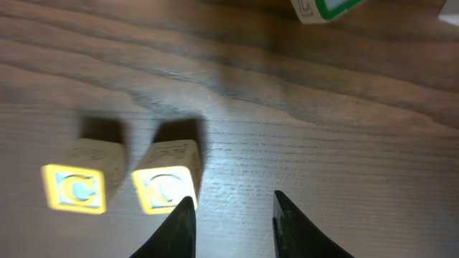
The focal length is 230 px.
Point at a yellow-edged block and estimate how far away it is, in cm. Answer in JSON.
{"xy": [84, 175], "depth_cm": 12.0}
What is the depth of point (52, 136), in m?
0.145
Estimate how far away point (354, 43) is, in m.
0.121
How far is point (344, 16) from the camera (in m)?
0.116
